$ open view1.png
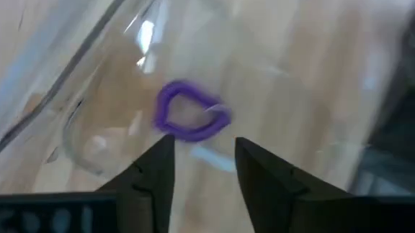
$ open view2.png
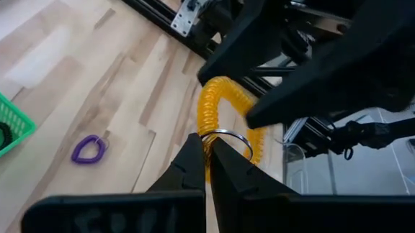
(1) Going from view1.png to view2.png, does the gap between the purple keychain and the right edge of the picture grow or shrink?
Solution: grow
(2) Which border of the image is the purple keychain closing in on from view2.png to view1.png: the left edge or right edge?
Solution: right edge
